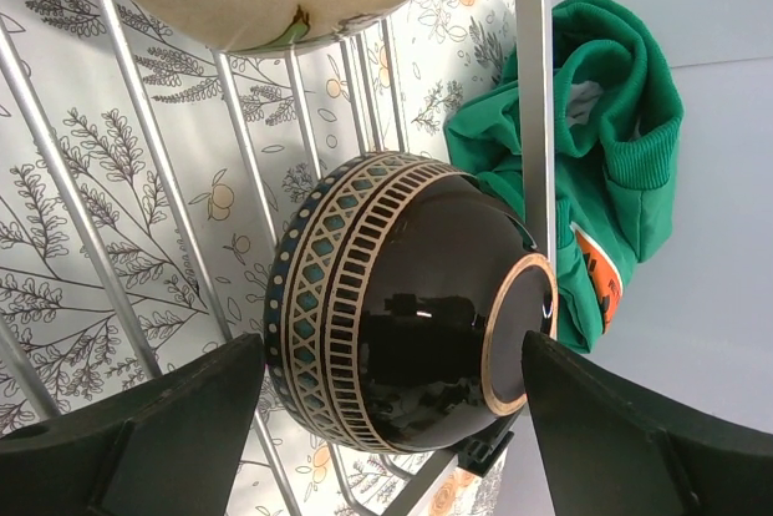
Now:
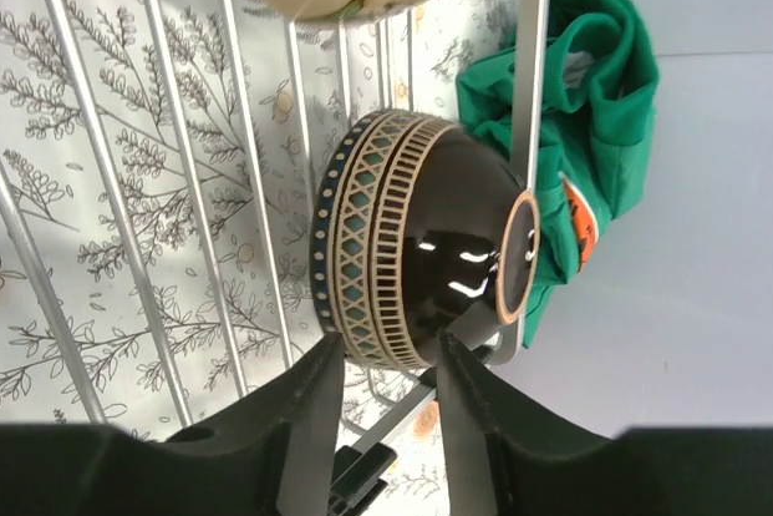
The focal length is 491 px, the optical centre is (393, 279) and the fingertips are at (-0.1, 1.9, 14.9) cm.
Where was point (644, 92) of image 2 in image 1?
[665, 130]
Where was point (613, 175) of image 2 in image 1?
[635, 220]
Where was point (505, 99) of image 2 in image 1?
[504, 142]
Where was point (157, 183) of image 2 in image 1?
[53, 328]
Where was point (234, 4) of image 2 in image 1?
[146, 92]
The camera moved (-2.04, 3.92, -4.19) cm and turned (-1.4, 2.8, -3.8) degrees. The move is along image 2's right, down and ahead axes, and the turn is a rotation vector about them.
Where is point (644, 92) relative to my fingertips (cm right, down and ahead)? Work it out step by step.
Same point in image 1: (665, 130)
Lens distortion: small
Corrected for the turn = (665, 130) rotated by (1.4, -2.8, 3.8) degrees = (646, 138)
Parallax in y = 138 - 92 = 46 px
Pixels from centre = 138 - 279 = -141 px
Depth = (focal length * move down - pixels from centre * move ahead) / parallax = (491 * 3.92 - (-141) * (-4.19)) / 46 = (1924.72 - 590.79) / 46 = 1333.93 / 46 = 29.0 cm
Right of the camera: about 15.0 cm
Down from the camera: about -11.1 cm
From the fingertips = (right, down, depth) - fingertips = (15.0, -11.1, 29.0) - (-0.1, 1.9, 14.9) = (15.1, -13.0, 14.1) cm
Between the fingers? no
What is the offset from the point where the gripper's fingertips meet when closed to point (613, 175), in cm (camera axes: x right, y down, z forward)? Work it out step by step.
Same point in image 1: (635, 220)
Lens distortion: small
Corrected for the turn = (635, 220) rotated by (1.4, -2.8, 3.8) degrees = (610, 224)
Parallax in y = 224 - 175 = 49 px
Pixels from centre = 224 - 279 = -55 px
Depth = (focal length * move down - pixels from centre * move ahead) / parallax = (491 * 3.92 - (-55) * (-4.19)) / 49 = (1924.72 - 230.45) / 49 = 1694.27 / 49 = 34.6 cm
Right of the camera = (x - centre x) * depth / focal length = (613 - 393) * 34.6 / 491 = 15.5 cm
Down from the camera = (y - centre y) * depth / focal length = (175 - 279) * 34.6 / 491 = -7.3 cm
From the fingertips = (right, down, depth) - fingertips = (15.5, -7.3, 34.6) - (-0.1, 1.9, 14.9) = (15.6, -9.2, 19.7) cm
Between the fingers? no
